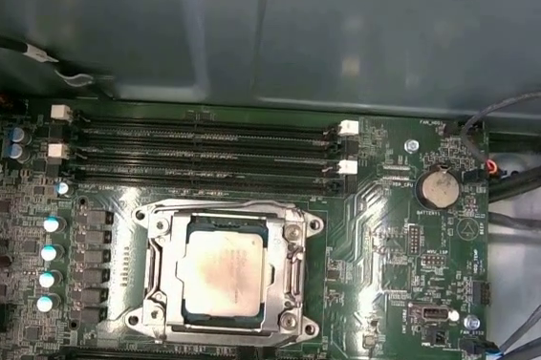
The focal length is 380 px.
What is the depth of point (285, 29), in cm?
13.5
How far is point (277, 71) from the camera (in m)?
0.169
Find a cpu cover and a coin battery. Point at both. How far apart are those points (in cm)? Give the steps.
Cpu cover: at (160, 262), depth ≈ 19.8 cm
Coin battery: at (439, 188), depth ≈ 20.1 cm
Gap in the image plane ≈ 15.3 cm
Depth gap = 20.1 − 19.8 = 0.3 cm
Distance = √(gap in the image plane² + depth gap²) = √(15.3² + 0.3²) = 15.3 cm
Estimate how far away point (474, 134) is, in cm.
20.5
